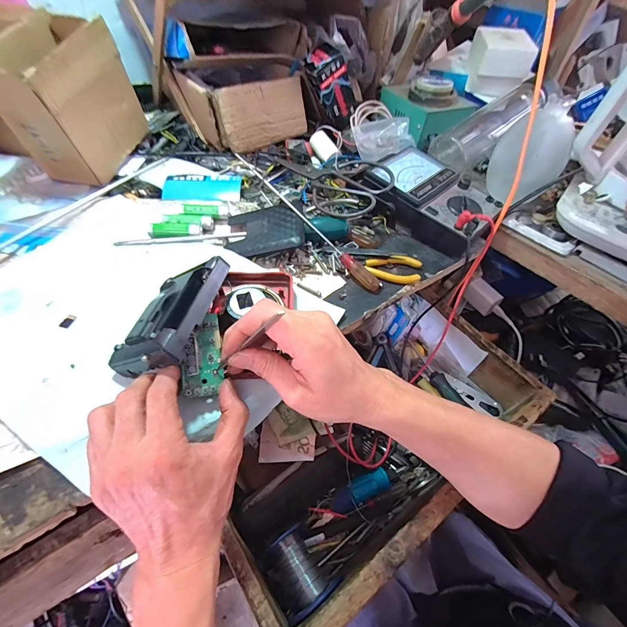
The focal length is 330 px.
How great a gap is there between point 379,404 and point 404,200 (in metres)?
0.272

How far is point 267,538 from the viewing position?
369 millimetres

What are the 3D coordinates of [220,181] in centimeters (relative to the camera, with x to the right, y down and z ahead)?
(-13.4, -19.0, 47.6)

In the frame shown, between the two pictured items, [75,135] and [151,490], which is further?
[75,135]

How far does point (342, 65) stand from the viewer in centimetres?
48.5

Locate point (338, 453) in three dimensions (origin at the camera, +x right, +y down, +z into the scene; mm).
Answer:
(30, 165, 390)

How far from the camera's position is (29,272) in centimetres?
37.7

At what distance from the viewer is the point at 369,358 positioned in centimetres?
51.7

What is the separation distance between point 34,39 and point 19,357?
0.400m

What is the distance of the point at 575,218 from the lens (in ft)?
1.315

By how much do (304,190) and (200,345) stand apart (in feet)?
0.974

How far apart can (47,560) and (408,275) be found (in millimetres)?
447

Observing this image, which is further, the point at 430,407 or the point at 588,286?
the point at 588,286

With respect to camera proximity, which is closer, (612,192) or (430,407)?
(430,407)

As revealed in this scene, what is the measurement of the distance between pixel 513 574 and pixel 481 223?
20.09 inches

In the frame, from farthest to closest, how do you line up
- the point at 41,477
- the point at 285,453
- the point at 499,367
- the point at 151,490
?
1. the point at 499,367
2. the point at 285,453
3. the point at 41,477
4. the point at 151,490

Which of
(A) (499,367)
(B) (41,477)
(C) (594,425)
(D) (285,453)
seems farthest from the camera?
(C) (594,425)

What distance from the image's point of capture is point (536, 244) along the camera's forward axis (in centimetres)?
43.4

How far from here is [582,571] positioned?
0.859 feet

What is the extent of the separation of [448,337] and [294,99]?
435 millimetres

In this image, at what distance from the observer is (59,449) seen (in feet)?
0.851

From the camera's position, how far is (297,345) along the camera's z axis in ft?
0.776

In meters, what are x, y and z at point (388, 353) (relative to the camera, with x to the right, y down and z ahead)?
(0.121, 0.065, 0.530)
